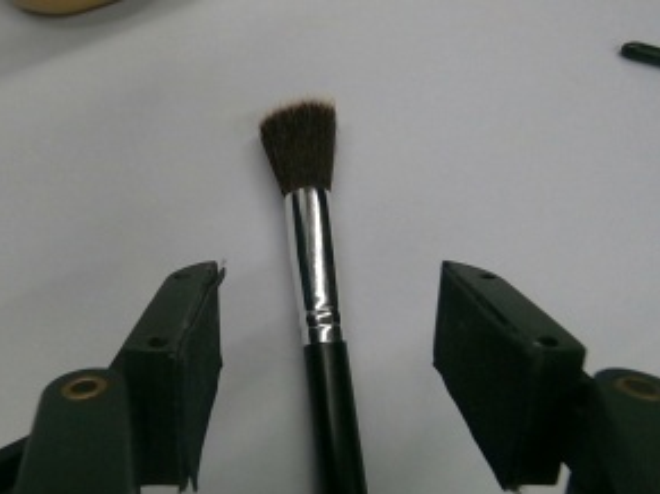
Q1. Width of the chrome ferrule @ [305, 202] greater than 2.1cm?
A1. no

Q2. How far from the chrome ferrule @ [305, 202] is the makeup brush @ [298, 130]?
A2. 2.6cm

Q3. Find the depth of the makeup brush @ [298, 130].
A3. 15.5cm

